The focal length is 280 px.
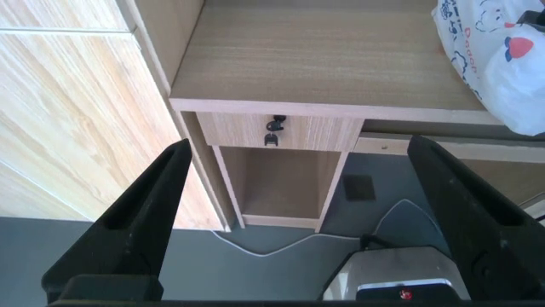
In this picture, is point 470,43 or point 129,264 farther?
point 470,43

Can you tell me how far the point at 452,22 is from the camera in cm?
43.8

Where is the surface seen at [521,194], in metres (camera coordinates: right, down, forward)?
(0.648, 0.083, 0.720)

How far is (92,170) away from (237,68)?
1.441ft

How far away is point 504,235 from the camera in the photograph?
0.08 m

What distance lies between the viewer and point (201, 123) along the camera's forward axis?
50.2cm

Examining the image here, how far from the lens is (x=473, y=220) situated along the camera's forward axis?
8.8 cm

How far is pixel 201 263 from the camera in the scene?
0.98 meters

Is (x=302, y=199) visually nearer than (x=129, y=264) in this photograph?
No

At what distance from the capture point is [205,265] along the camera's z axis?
0.98 meters

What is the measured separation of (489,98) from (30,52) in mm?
632

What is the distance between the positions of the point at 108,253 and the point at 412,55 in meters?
0.55

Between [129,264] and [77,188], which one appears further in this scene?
[77,188]

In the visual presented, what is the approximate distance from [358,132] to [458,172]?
413mm

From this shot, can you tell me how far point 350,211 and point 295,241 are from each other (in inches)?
9.46

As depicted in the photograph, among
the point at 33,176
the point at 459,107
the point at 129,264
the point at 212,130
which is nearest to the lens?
the point at 129,264

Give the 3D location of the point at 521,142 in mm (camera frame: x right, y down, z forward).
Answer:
(462, -37, 513)

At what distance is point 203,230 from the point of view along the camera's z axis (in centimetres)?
104.7

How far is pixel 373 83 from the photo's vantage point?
450 millimetres

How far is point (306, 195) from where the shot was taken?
98.9cm

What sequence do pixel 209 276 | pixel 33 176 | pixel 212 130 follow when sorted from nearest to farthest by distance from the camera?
pixel 212 130 → pixel 33 176 → pixel 209 276

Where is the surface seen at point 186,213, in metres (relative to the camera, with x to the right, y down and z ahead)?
(-0.261, 0.158, 0.857)

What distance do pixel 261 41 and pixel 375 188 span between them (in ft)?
2.67
